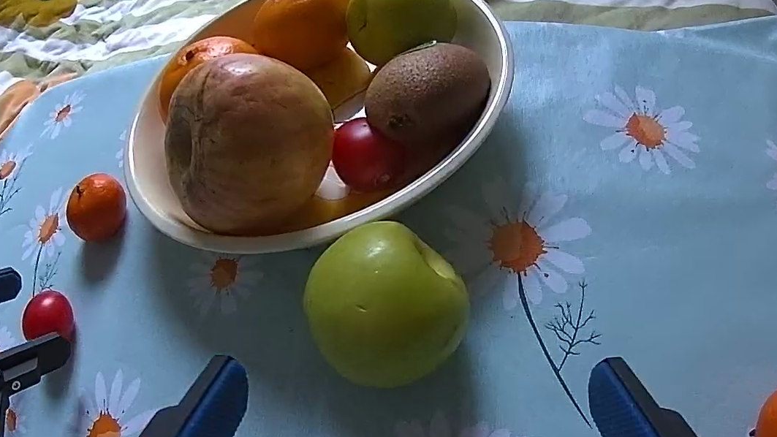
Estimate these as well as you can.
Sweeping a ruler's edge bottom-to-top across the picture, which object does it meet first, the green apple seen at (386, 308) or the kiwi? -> the green apple
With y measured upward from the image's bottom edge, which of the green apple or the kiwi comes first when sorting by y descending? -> the kiwi
